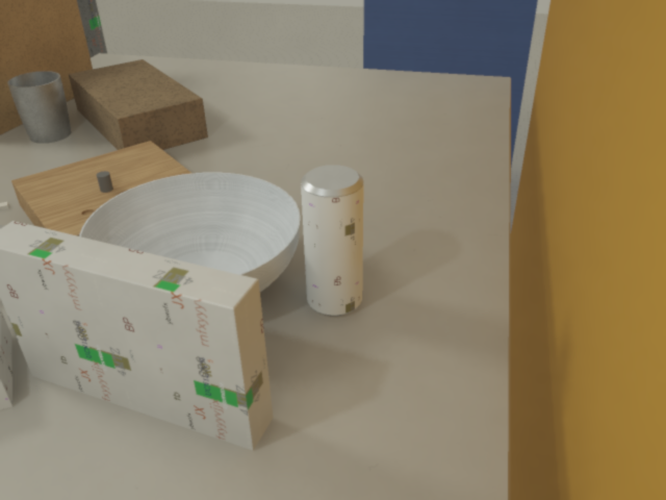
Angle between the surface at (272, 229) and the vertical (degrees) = 45
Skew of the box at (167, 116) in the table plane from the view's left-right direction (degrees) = 55
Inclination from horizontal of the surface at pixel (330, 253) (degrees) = 90
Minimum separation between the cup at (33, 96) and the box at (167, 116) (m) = 0.028
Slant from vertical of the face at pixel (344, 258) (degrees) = 0
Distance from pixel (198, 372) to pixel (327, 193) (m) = 0.175
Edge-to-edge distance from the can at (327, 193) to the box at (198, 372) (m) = 0.124
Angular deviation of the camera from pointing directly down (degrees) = 56
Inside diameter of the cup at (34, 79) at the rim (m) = 0.066
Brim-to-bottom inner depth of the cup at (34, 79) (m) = 0.081
